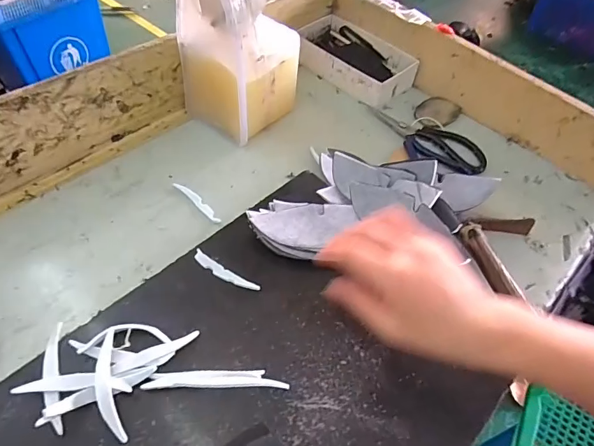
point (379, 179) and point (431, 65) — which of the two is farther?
point (431, 65)

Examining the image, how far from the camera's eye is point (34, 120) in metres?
0.44

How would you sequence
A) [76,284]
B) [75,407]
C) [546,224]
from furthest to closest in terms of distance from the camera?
1. [546,224]
2. [76,284]
3. [75,407]

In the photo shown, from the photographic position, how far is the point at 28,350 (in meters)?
0.37

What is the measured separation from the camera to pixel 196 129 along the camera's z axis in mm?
556

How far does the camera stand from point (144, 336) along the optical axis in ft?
1.14

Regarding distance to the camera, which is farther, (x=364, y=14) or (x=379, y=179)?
(x=364, y=14)

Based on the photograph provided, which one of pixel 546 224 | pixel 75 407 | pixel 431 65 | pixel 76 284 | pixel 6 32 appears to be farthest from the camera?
pixel 6 32

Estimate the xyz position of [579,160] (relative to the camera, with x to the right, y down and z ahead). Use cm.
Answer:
(38.5, -8.6, 54.7)

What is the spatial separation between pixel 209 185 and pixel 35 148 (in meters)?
0.20

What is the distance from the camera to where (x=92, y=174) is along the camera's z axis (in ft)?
1.65

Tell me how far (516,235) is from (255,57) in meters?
0.37

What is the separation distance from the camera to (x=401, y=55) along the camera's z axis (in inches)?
24.90

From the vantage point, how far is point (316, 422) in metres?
0.32

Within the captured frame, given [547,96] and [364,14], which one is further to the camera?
[364,14]

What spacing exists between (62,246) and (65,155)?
13.2 cm

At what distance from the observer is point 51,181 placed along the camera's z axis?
1.626 feet

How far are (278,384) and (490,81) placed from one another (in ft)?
1.63

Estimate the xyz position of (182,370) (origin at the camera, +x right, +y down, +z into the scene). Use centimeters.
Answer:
(-9.6, 12.4, 33.8)

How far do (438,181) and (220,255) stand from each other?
11.22 inches

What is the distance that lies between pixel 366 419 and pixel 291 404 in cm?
6.1

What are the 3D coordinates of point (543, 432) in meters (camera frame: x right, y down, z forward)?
(0.300, 0.254, 0.488)

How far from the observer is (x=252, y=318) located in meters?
0.37
